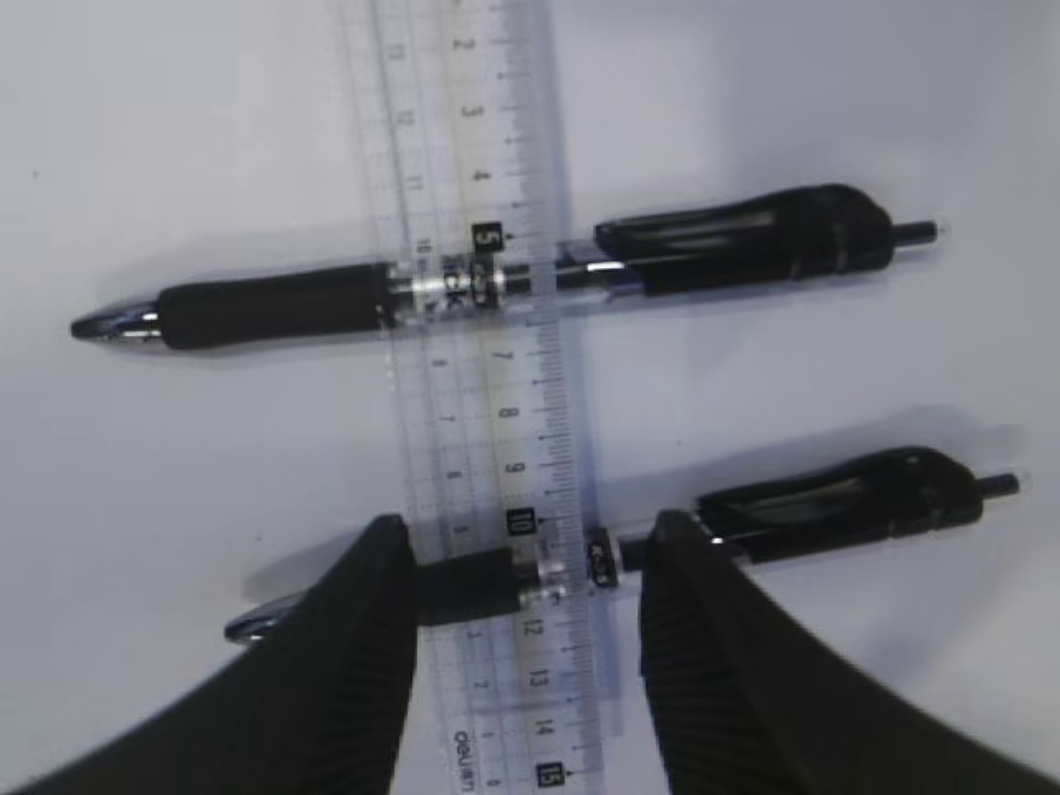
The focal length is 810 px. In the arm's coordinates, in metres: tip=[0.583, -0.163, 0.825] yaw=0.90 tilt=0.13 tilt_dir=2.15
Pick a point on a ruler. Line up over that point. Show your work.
Ruler: pixel (479, 380)
Going straight down, the gripper lands at: (517, 471)
Error right in the picture ≈ -0.006 m
Error up in the picture ≈ 0.016 m
Picture right, in the arm's axes = (cos(yaw), sin(yaw)) = (cos(0.90), sin(0.90)) = (0.622, 0.783)
Picture up, in the arm's axes = (-sin(yaw), cos(yaw)) = (-0.783, 0.622)
Move = error right * picture right + error up * picture up = -0.006 * (0.622, 0.783) + 0.016 * (-0.783, 0.622) = (-0.016, 0.005) m
Goal = tip + move = (0.583, -0.163) + (-0.016, 0.005) = (0.567, -0.158) m
Length of the move = sqrt((-0.016)^2 + 0.005^2) = 0.017 m
Lined up before the move (within 0.02 m)? 0.017 < 0.02, so yes
